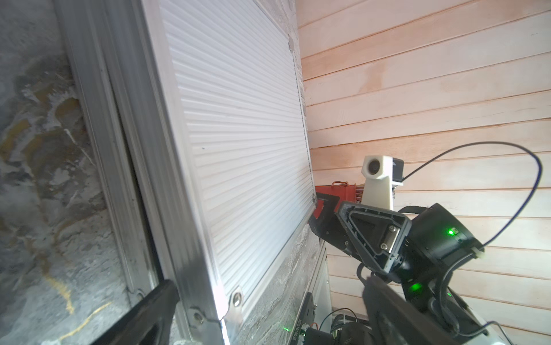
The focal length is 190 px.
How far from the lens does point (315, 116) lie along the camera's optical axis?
573 millimetres

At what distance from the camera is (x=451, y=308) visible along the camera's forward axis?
267mm

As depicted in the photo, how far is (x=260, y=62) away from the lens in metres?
0.153

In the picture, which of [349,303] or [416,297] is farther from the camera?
[349,303]

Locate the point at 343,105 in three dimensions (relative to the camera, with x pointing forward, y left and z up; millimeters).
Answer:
(536, -204, 185)

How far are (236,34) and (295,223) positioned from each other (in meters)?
0.164

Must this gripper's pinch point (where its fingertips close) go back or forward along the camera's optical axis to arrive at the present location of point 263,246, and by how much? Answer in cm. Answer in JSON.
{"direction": "forward", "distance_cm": 4.3}

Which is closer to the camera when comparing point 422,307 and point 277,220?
point 277,220

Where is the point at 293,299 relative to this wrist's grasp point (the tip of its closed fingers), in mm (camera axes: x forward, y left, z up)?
(280, -43, -173)

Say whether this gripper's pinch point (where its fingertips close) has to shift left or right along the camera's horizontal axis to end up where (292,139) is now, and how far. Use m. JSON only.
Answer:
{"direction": "right", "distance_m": 0.025}

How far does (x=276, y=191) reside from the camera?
165 mm

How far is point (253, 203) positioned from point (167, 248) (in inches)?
2.17

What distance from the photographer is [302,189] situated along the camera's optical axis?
24.6 cm

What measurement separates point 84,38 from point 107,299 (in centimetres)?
13.2

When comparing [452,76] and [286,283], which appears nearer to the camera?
[286,283]

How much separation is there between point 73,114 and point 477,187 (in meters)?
0.704

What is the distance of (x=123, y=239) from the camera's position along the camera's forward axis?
115 mm

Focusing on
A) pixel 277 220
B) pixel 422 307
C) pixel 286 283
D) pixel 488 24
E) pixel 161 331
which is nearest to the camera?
pixel 161 331

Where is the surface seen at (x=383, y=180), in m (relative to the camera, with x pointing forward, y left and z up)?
(0.259, -0.151, -0.005)

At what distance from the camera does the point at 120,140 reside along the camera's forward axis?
95mm

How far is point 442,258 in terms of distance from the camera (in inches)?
10.00

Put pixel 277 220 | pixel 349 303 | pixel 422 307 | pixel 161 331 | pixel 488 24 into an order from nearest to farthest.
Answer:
pixel 161 331, pixel 277 220, pixel 422 307, pixel 488 24, pixel 349 303

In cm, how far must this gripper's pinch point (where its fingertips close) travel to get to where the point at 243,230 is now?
3.6

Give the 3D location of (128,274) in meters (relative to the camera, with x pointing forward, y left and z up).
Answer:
(0.119, 0.088, -0.056)

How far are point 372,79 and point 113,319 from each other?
608 millimetres

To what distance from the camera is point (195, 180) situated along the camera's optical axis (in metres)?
0.087

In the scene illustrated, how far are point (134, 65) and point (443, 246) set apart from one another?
1.156 feet
